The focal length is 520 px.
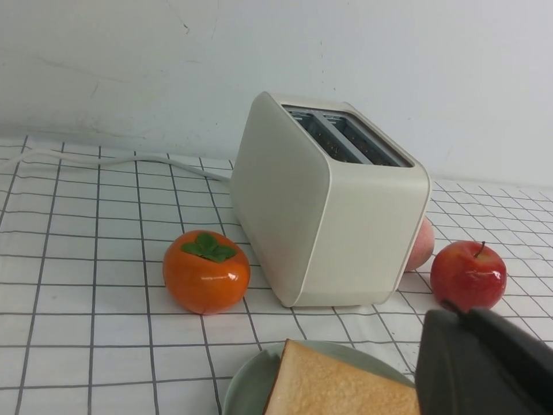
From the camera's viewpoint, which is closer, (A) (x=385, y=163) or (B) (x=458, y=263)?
(A) (x=385, y=163)

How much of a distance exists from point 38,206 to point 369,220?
1.213 feet

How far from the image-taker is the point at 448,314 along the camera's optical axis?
4.38 inches

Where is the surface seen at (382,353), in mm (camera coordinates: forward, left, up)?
(515, -104, -143)

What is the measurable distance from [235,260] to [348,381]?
0.15 m

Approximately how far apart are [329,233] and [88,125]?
0.46 metres

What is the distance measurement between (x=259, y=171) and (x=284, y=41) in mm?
277

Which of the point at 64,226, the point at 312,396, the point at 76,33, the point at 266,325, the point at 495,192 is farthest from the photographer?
the point at 495,192

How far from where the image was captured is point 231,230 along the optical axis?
0.64m

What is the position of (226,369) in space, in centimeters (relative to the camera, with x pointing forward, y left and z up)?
(44.2, 4.3, -13.9)

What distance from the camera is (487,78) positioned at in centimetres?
88.4

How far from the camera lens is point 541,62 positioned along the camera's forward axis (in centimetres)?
89.5

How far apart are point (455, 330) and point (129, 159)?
68.6 cm

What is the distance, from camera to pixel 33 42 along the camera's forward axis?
0.68m

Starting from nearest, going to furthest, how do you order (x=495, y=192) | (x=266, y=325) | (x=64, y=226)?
(x=266, y=325) < (x=64, y=226) < (x=495, y=192)

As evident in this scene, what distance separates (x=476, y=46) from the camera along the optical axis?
2.784 ft

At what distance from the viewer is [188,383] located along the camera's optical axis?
419 millimetres

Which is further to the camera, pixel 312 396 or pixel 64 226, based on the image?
pixel 64 226

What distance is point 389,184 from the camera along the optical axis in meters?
0.46

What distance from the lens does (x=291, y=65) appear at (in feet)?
2.57

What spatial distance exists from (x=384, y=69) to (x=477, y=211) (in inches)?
11.59

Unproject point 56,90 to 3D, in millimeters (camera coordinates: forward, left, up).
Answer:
(716, 305, 163)
